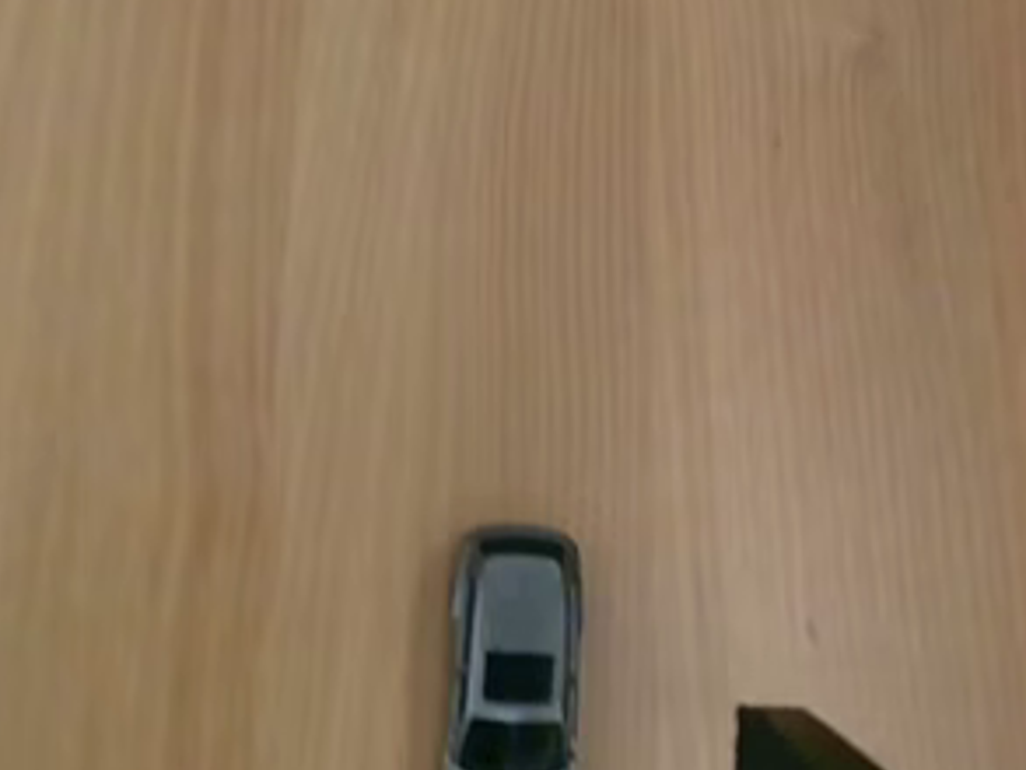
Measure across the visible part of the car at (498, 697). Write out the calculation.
True span ≈ 2.4 cm
Endpoints: (452, 696), (574, 700)
Span in the image = sqrt((574 - 452)^2 + (700 - 696)^2) = 122 px
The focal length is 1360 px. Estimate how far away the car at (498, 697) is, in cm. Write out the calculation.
Distance from the camera = focal length * true span / span in the image = 1360 * 2.4 / 122 = 26.8 cm
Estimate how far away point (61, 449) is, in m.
0.281
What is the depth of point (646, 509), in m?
0.301
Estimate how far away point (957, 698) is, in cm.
30.2
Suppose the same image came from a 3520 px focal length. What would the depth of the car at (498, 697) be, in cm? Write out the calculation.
Distance from the camera = focal length * true span / span in the image = 3520 * 2.4 / 122 = 69.2 cm
